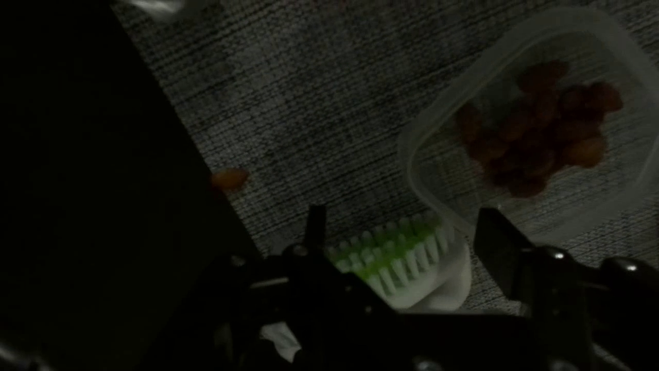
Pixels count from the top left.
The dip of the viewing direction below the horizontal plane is 66°.
